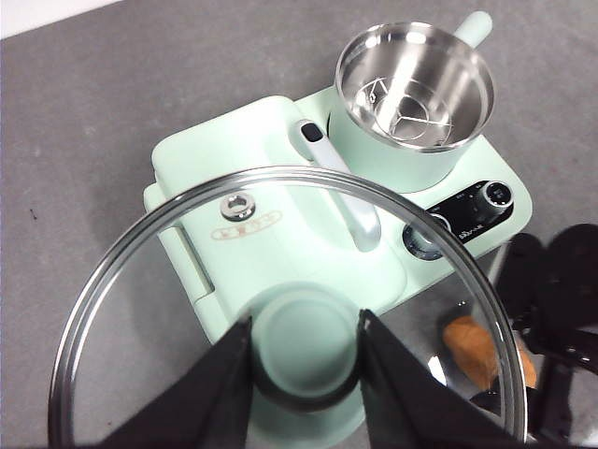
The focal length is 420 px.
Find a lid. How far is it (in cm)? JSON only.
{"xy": [258, 243], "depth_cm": 39.2}
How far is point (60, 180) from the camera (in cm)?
50.2
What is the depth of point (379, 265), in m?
0.39
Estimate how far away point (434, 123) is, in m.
0.46
